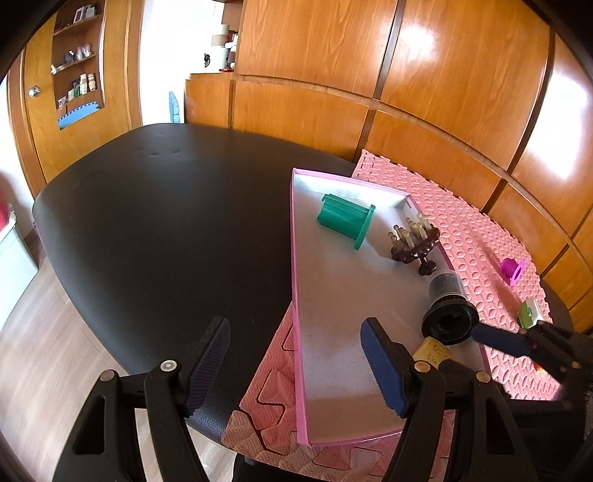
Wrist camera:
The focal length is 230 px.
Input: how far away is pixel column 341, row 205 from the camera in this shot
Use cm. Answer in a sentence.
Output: Pixel column 341, row 205 sits 24.0 centimetres from the camera.
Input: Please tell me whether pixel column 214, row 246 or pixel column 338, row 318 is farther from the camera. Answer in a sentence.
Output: Out of pixel column 214, row 246 and pixel column 338, row 318, the one further from the camera is pixel column 214, row 246.
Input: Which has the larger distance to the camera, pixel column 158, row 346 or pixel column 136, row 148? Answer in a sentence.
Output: In terms of distance to the camera, between pixel column 158, row 346 and pixel column 136, row 148 the larger belongs to pixel column 136, row 148.
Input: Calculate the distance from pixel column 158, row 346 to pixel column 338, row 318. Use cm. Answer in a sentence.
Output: The distance from pixel column 158, row 346 to pixel column 338, row 318 is 16.8 centimetres.
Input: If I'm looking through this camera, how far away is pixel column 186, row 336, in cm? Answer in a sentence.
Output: Seen from the camera, pixel column 186, row 336 lies at a depth of 18.5 centimetres.
